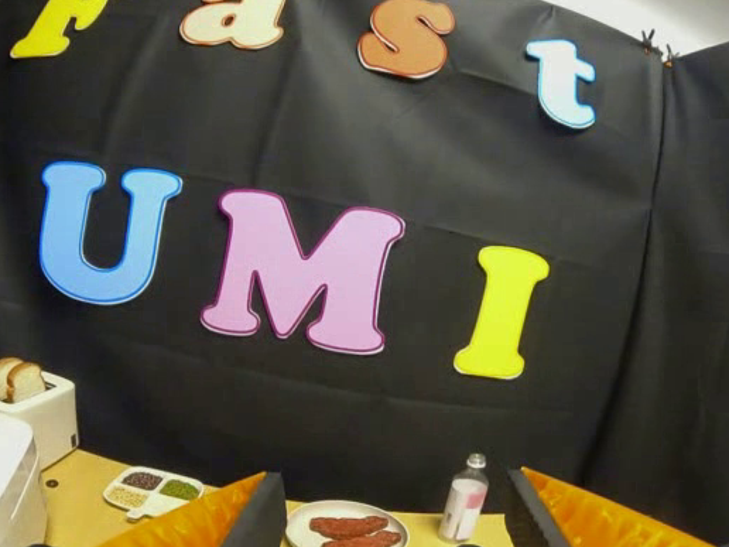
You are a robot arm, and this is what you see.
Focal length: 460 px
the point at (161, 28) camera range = 82.8cm
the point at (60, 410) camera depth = 65.9cm
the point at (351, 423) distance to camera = 86.3cm
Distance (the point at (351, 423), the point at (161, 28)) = 108.1cm
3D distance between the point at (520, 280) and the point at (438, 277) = 18.3cm
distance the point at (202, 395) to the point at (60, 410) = 30.0cm
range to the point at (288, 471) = 85.0cm
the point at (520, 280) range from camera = 91.7cm
